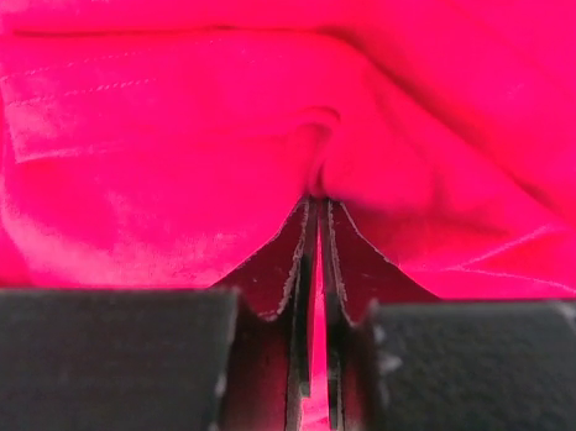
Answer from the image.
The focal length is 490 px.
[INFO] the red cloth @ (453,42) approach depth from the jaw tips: 1.0 inches
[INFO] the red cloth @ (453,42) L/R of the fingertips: right
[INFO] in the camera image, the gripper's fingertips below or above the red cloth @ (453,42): below
